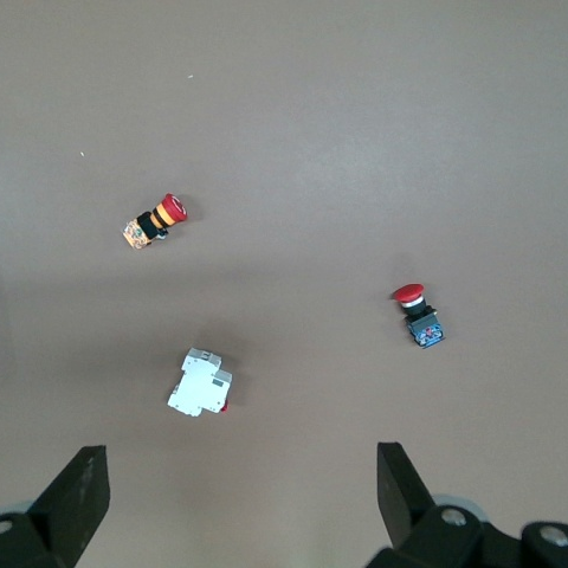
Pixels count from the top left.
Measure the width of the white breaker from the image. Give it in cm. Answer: 6.0
